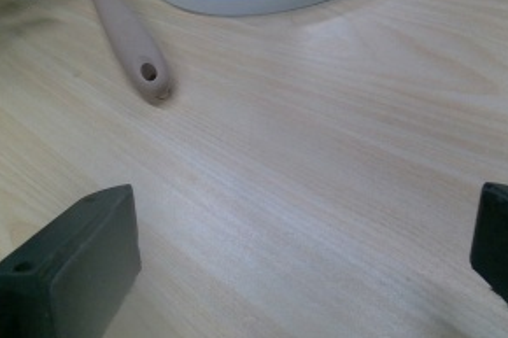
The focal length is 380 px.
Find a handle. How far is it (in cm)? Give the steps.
Pixel: (130, 41)
Opposite edges: (110, 42), (141, 25)
Apparent size = √((141 - 110)² + (42 - 25)²) = 35 px
Physical size ≈ 2.0 cm
Depth = focal length × physical size / apparent size = 380 × 2.0 / 35 = 21.7 cm
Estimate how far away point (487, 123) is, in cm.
15.3
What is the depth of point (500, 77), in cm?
16.4
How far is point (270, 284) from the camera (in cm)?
13.5
